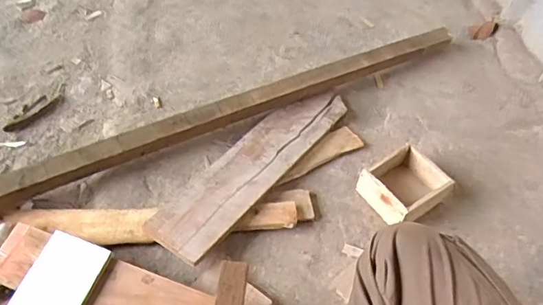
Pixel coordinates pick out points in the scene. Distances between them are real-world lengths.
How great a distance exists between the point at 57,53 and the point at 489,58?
3.632 feet

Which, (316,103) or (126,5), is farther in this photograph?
(126,5)

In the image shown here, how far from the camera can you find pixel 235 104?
1037 millimetres

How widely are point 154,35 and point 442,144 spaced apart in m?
0.751

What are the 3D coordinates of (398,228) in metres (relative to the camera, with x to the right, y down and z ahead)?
(0.153, 0.091, 0.593)

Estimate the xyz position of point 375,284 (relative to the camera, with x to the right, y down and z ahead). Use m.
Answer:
(0.122, 0.155, 0.579)

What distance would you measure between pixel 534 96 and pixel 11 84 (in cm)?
123.0

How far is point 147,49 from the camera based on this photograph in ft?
4.008

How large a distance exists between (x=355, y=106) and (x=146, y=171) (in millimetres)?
492

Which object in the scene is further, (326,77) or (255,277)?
(326,77)

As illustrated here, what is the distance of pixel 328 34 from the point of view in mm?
1315

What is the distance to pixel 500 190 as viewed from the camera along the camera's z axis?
40.36 inches

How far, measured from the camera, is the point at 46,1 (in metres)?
1.326

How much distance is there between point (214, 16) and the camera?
1.320 meters

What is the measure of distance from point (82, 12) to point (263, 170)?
741 mm

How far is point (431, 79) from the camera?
1.212 m

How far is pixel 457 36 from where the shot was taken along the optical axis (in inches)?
53.11

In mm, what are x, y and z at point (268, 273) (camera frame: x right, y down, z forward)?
(-5, 211, 858)

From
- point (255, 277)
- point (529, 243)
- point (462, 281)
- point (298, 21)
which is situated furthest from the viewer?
point (298, 21)

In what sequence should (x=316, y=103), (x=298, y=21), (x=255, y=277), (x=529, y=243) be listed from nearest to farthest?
(x=255, y=277)
(x=529, y=243)
(x=316, y=103)
(x=298, y=21)

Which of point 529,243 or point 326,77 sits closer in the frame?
point 529,243

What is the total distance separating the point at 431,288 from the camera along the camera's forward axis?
21.32 inches

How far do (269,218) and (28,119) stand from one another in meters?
0.559
